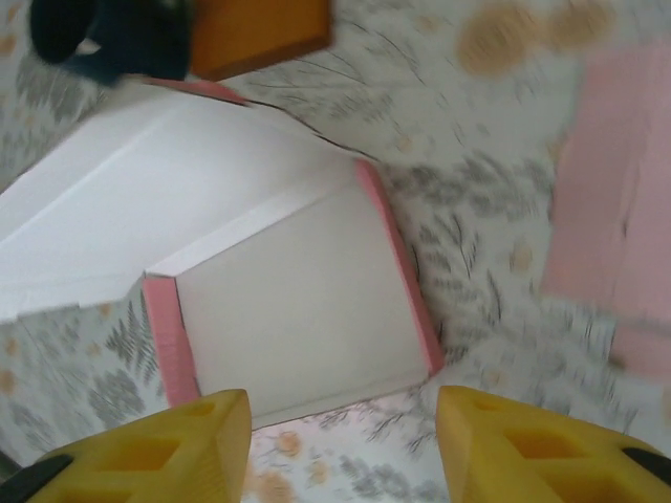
The estimated depth of the spot at pixel [464, 58] from the camera is 24.6 cm.
The range from the camera to the spot at pixel [116, 220] is 19.9 cm.
The segment joining the spot at pixel [424, 193] and the spot at pixel [288, 309] has a length of 12.3 cm.
